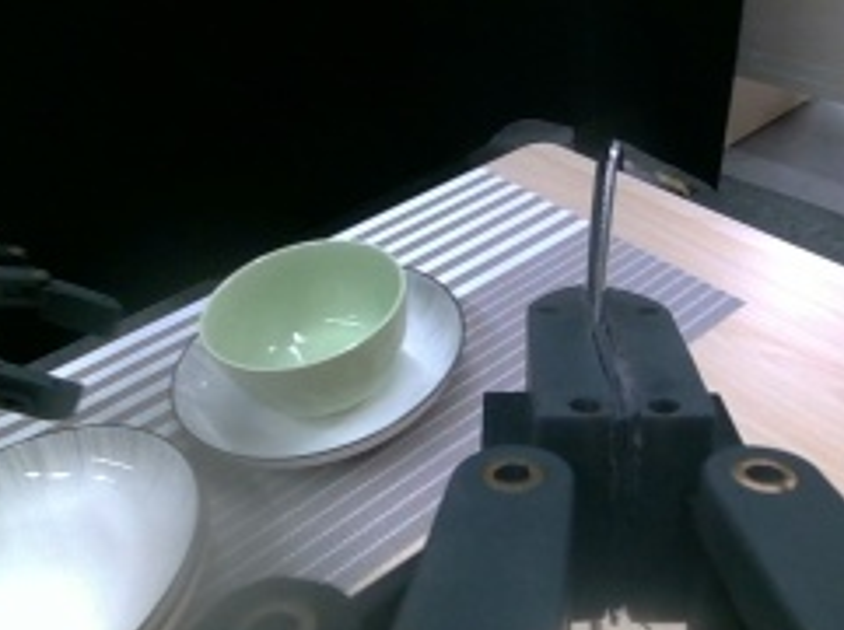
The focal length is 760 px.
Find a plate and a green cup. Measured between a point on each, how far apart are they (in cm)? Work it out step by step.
Plate: pixel (239, 425), depth ~ 45.8 cm
Green cup: pixel (306, 313), depth ~ 49.8 cm
Offset in the image plane ~ 7.3 cm
Depth offset = 49.8 - 45.8 = 4.0 cm
Distance = sqrt(offset in the image plane**2 + depth offset**2) = sqrt(7.3**2 + 4.0**2) = 8.3 cm
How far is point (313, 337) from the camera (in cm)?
49.7
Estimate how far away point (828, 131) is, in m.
2.055
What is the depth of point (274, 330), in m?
0.486
